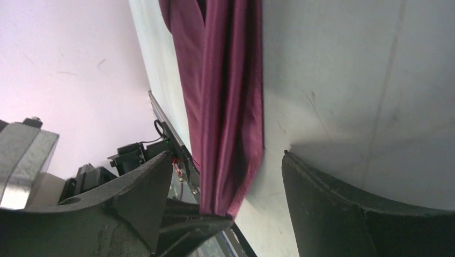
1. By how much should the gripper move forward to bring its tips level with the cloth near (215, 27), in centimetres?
6.0
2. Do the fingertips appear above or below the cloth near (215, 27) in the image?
below
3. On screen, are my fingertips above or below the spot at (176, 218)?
above
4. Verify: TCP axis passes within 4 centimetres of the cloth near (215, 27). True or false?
false
